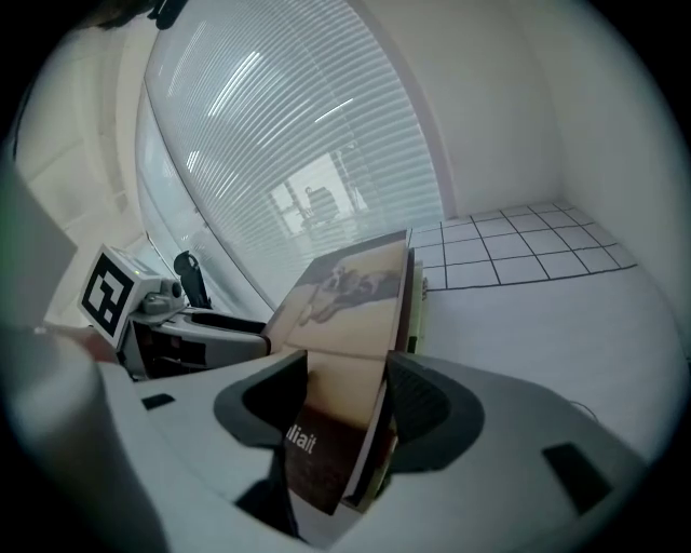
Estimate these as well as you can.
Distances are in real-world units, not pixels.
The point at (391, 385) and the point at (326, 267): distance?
12.3 cm
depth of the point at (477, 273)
18.1 cm
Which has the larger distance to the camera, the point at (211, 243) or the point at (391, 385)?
the point at (211, 243)
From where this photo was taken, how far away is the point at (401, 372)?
6.9 cm
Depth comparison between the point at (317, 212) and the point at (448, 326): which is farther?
the point at (317, 212)
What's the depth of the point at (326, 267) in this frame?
17.0 cm
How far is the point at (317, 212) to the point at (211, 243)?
86.6 cm
